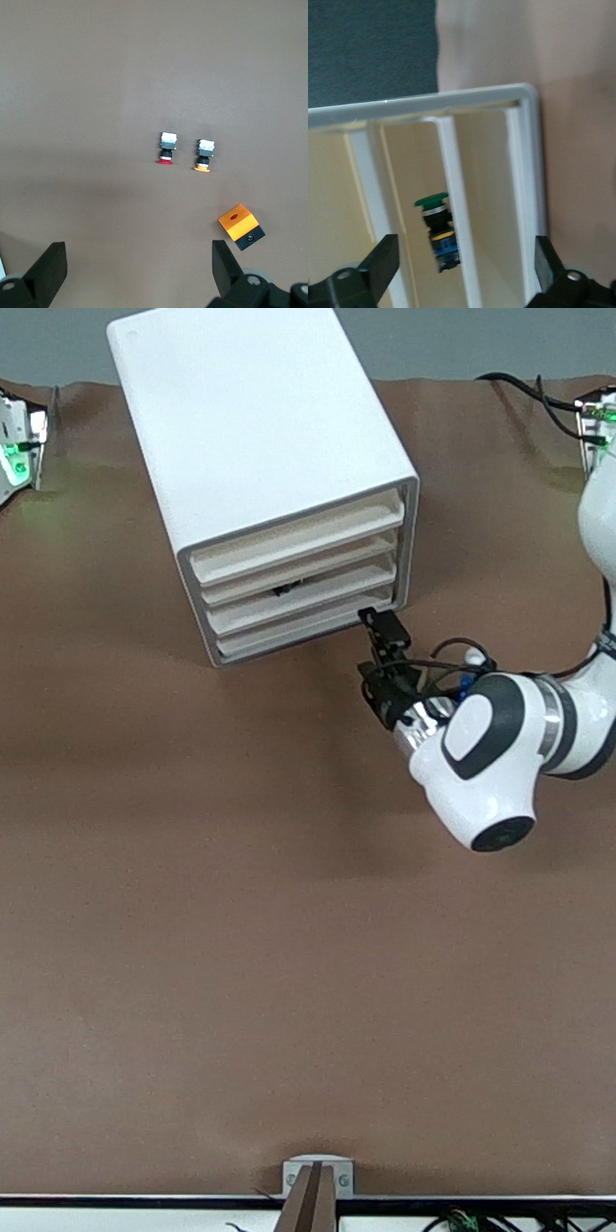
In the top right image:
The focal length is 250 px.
Test item: indicate whether the green button at <435, 228> is located left or right of the gripper.
Answer:
left
distance camera the green button at <435, 228>
Use centimeters.
Answer:
26.9 cm
